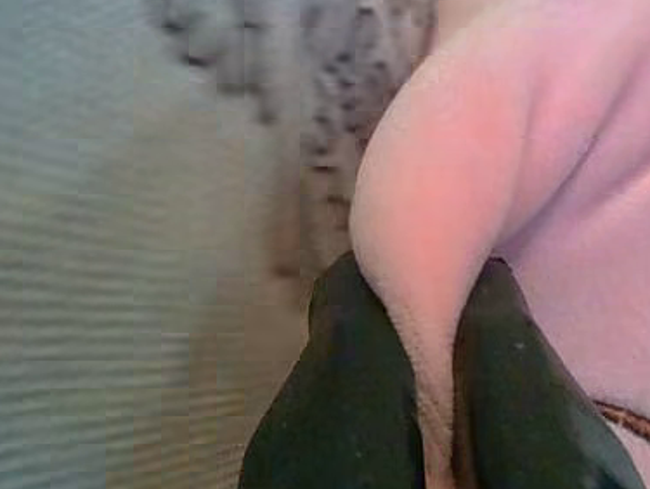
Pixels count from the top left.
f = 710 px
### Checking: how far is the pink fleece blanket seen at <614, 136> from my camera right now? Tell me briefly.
9.9 centimeters.

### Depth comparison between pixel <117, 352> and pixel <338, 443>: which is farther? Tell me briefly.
Pixel <117, 352> is farther.

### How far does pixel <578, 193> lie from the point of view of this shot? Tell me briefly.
I'd estimate 9.9 centimeters.

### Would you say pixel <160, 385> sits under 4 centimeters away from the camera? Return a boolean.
False

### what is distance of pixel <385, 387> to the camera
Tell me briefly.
6.8 centimeters from the camera.

